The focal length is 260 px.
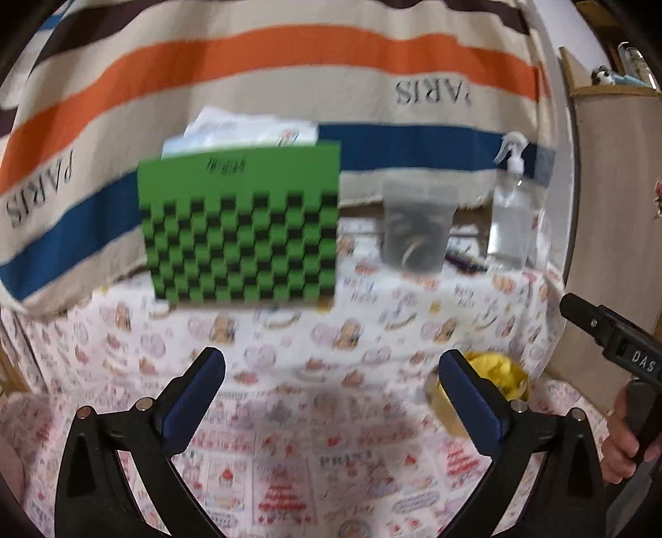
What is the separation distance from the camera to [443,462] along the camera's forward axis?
18.3 cm

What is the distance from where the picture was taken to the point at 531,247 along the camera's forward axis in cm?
30.7

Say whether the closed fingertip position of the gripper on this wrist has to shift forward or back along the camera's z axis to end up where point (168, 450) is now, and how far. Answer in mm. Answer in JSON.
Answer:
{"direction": "back", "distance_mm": 78}

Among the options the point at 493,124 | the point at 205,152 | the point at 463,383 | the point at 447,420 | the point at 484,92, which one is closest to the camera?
the point at 463,383

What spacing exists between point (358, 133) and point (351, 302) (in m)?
0.208

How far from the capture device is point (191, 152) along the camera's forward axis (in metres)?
0.160

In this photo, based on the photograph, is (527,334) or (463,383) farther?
(527,334)

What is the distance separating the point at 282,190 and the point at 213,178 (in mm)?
56

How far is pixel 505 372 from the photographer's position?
0.250 metres

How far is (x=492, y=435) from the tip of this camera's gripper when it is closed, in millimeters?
92

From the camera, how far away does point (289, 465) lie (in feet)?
0.620

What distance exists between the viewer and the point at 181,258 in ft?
0.626

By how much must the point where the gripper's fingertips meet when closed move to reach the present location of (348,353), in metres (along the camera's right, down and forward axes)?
(0.022, 0.051, 0.144)

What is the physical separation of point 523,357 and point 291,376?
16.30 inches

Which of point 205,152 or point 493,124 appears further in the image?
point 493,124

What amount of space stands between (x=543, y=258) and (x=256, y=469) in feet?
1.531

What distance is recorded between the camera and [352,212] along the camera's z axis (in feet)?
1.141

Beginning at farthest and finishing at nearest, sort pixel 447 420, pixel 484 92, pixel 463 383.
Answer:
pixel 484 92 > pixel 447 420 > pixel 463 383

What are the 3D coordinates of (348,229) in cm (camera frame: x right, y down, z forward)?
(2.6, -6.3, 34.2)

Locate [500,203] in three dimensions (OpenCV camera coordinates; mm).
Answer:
(256, -108, 307)

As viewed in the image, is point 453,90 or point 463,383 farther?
point 453,90

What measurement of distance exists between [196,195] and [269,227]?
66 mm

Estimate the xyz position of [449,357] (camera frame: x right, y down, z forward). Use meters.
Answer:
(0.052, 0.035, 0.097)

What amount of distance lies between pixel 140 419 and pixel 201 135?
0.748ft

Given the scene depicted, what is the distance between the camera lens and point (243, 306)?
0.239 metres

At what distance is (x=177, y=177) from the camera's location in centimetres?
16.5

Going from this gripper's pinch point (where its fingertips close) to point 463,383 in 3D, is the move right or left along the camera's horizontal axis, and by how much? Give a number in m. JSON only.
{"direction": "right", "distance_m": 0.051}
